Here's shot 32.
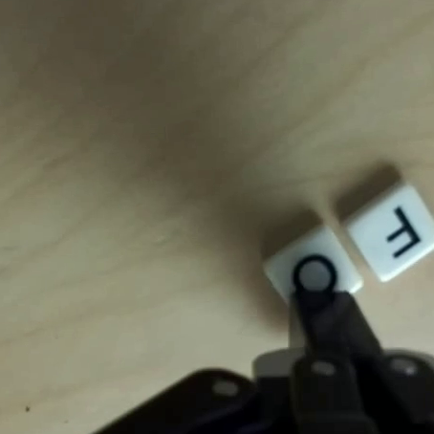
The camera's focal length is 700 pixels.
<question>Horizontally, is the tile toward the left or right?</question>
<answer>right</answer>
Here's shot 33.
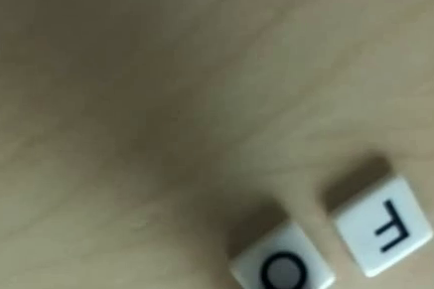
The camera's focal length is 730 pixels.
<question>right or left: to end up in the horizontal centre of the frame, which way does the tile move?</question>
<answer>left</answer>
